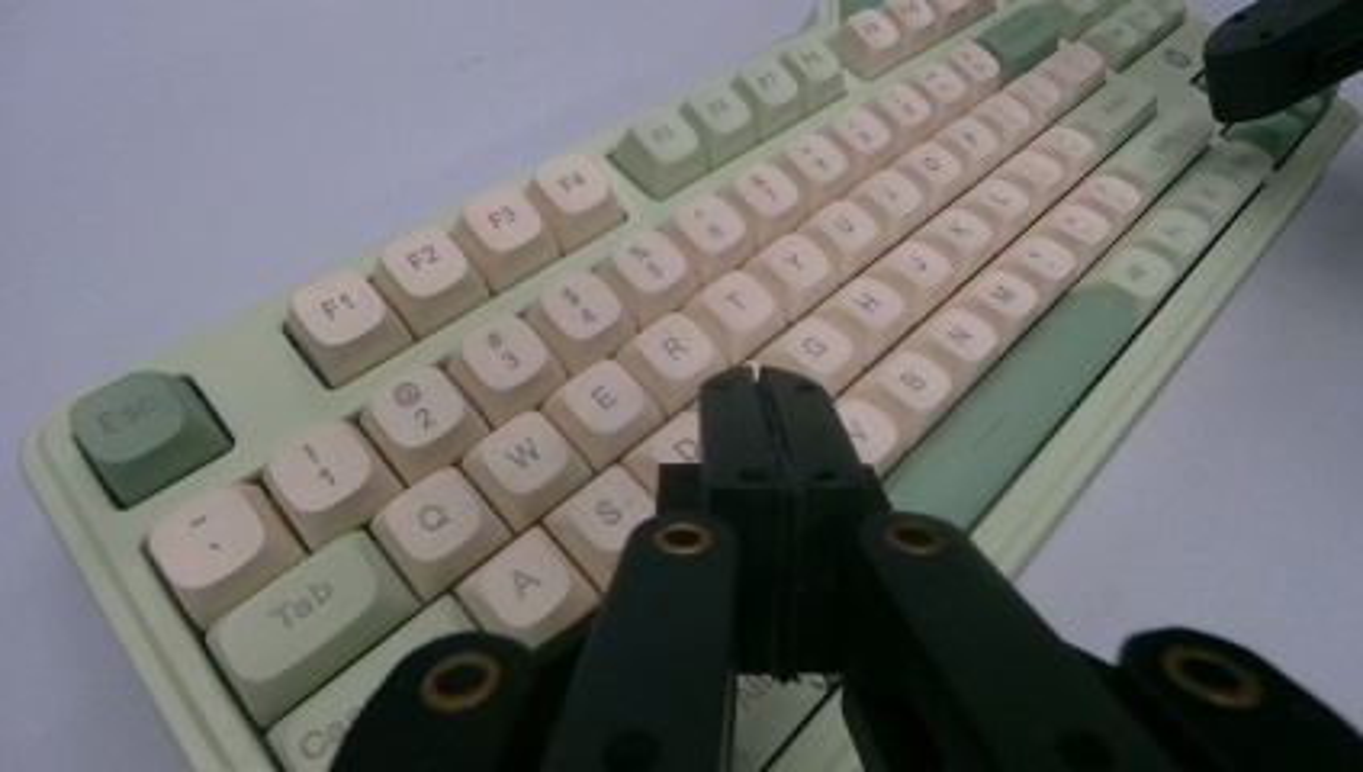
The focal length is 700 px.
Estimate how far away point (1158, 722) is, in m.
0.053
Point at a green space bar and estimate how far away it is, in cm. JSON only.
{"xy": [953, 474], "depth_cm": 13.6}
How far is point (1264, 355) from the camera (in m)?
0.199
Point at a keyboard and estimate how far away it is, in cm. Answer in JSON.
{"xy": [943, 217], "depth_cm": 17.6}
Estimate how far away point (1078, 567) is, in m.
0.157
